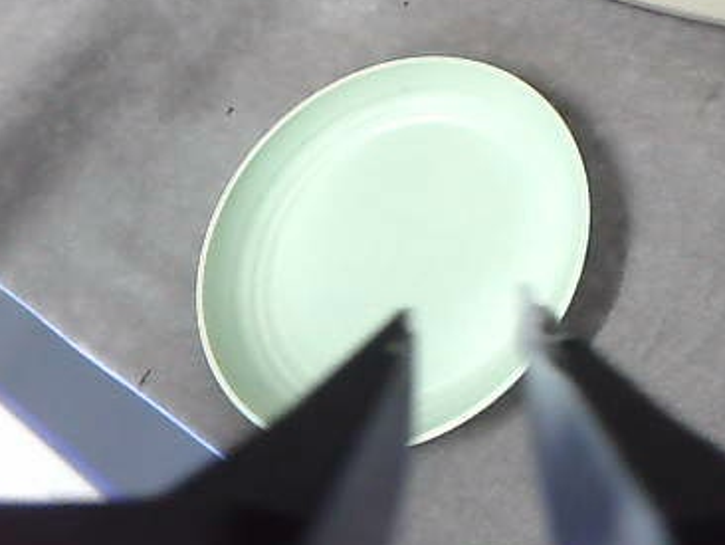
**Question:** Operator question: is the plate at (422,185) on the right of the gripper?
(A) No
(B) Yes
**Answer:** A

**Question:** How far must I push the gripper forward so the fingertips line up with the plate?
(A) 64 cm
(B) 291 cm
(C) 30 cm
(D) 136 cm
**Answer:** C

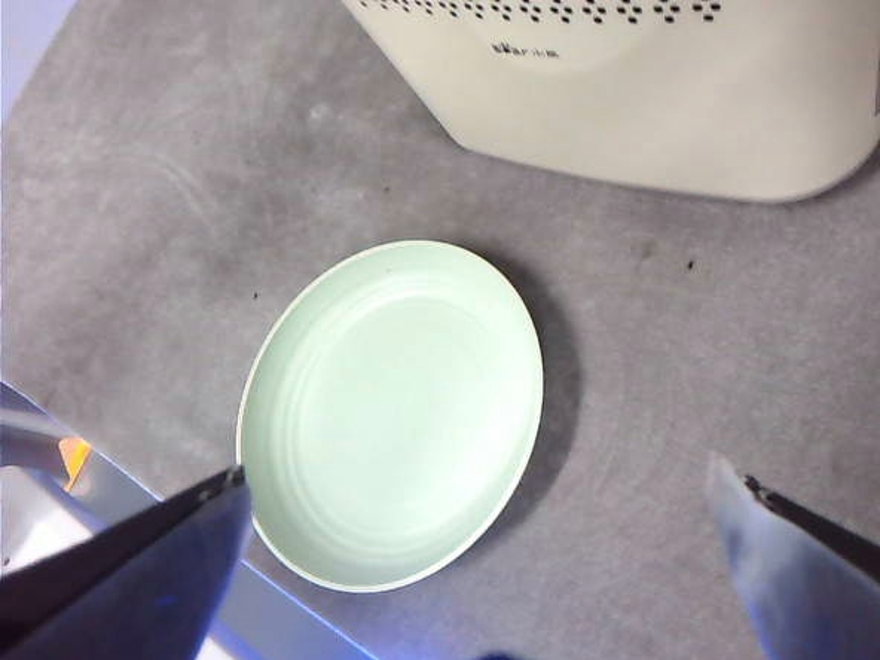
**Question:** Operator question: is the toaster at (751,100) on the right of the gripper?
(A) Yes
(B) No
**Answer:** A

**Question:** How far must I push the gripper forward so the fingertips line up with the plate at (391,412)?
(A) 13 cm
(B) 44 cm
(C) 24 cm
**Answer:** C

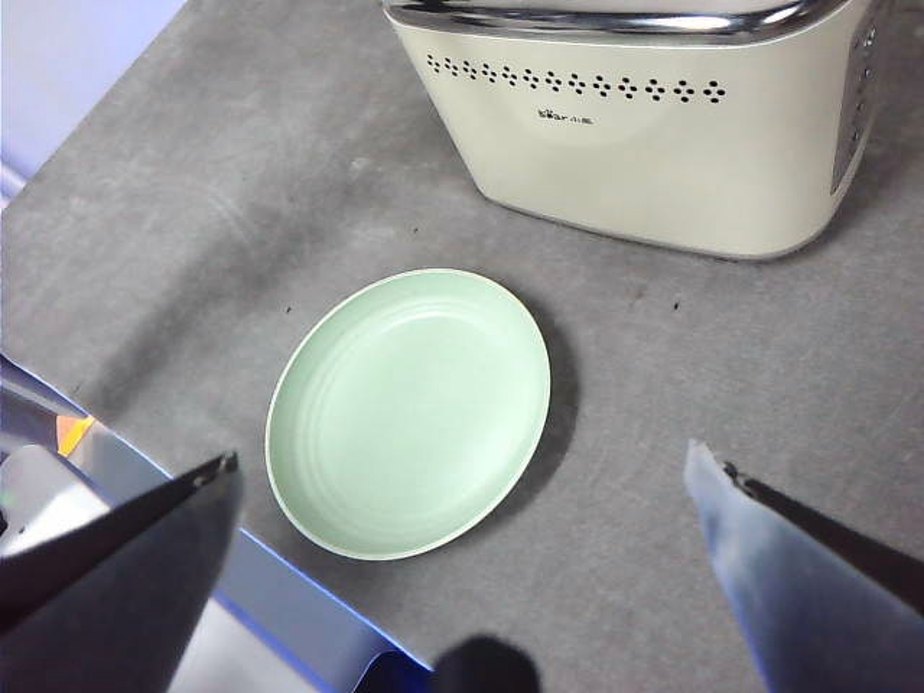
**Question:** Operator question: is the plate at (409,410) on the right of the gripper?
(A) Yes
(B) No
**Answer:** B

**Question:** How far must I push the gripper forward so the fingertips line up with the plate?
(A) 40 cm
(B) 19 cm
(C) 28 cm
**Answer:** C

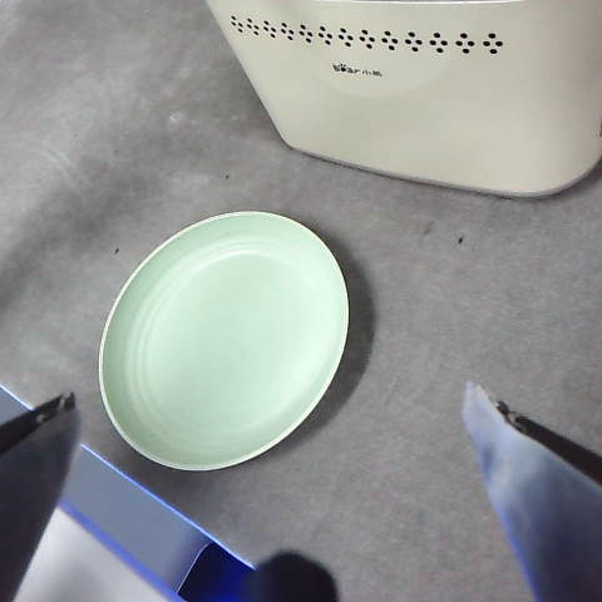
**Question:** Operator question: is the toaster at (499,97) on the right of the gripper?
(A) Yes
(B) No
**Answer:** A

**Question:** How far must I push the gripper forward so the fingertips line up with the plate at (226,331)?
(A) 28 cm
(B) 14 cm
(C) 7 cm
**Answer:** A

